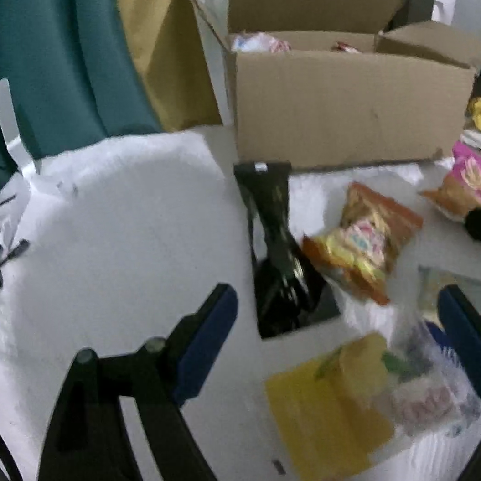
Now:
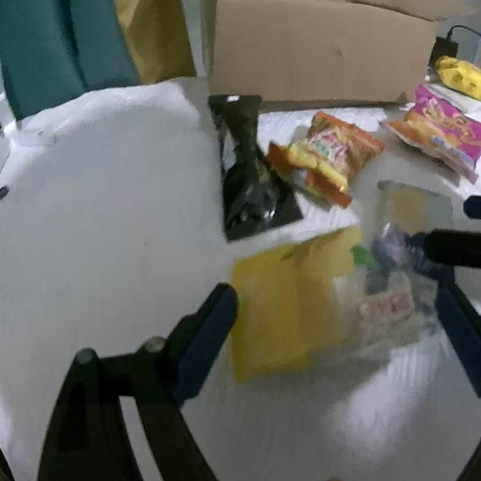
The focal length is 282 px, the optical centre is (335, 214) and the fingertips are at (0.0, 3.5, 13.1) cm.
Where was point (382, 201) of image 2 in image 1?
[421, 293]
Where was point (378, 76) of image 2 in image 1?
[414, 134]
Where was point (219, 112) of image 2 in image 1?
[247, 186]
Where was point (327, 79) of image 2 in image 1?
[360, 141]
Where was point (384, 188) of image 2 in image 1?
[423, 276]
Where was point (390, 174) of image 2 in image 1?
[430, 258]
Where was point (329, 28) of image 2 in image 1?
[363, 85]
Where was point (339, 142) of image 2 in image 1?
[377, 231]
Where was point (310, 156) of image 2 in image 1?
[347, 251]
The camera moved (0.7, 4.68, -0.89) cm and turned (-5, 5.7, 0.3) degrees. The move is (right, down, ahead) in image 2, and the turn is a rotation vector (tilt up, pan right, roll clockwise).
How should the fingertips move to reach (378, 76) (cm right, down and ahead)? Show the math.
Same point in image 1: (414, 134)
Lens distortion: too large to triangulate
Depth by eye ≈ 29.4 cm
Right of the camera ≈ 5.0 cm
Down from the camera ≈ -16.0 cm
Offset = (right, down, depth) - fingertips = (5.0, -16.0, 29.4) - (0.0, 3.5, 13.1) = (5.0, -19.5, 16.3) cm
Would closing now pinch that exact spot? no
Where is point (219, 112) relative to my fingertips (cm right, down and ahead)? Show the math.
Same point in image 1: (247, 186)
Lens distortion: too large to triangulate
Depth by eye ≈ 21.9 cm
Right of the camera ≈ -10.0 cm
Down from the camera ≈ -8.9 cm
Offset = (right, down, depth) - fingertips = (-10.0, -8.9, 21.9) - (0.0, 3.5, 13.1) = (-10.0, -12.4, 8.8) cm
Would closing now pinch that exact spot? no
